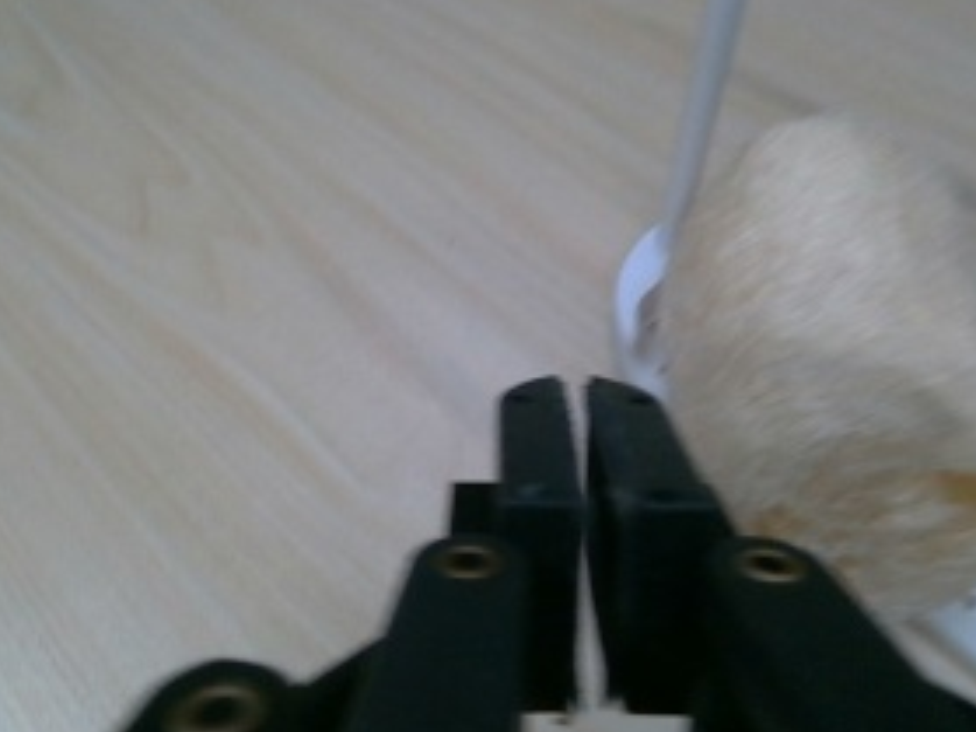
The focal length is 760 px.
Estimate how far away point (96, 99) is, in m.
0.266
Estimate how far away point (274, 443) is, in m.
0.189
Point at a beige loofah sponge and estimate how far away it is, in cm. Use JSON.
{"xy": [855, 408], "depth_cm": 11.6}
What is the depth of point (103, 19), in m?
0.292
